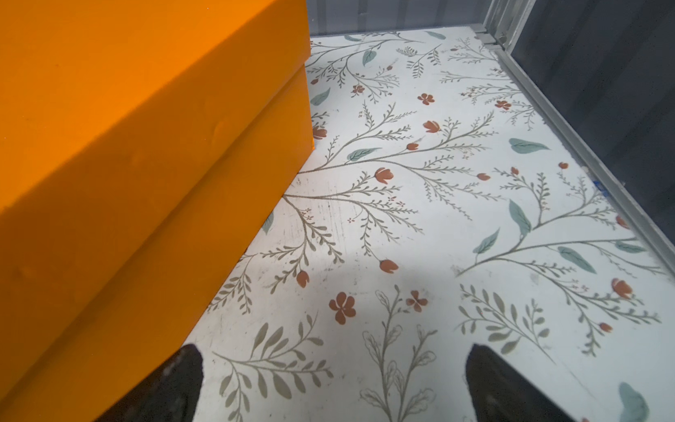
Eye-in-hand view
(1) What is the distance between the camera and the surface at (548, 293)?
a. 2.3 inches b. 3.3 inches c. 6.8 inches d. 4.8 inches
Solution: c. 6.8 inches
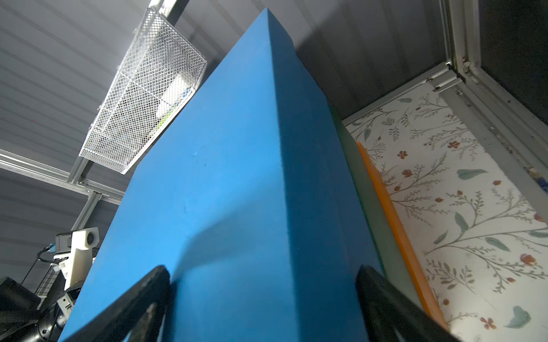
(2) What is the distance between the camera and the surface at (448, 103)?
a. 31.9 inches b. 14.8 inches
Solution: b. 14.8 inches
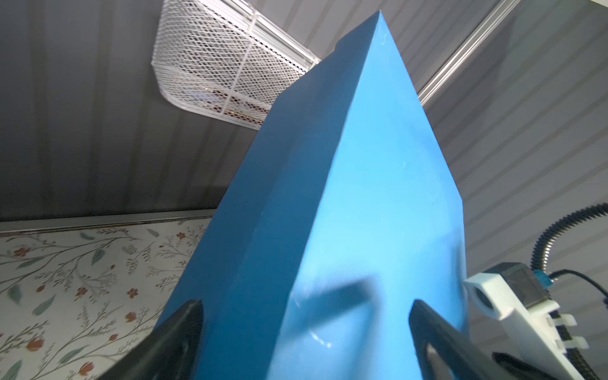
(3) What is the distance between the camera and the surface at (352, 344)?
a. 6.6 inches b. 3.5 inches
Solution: b. 3.5 inches
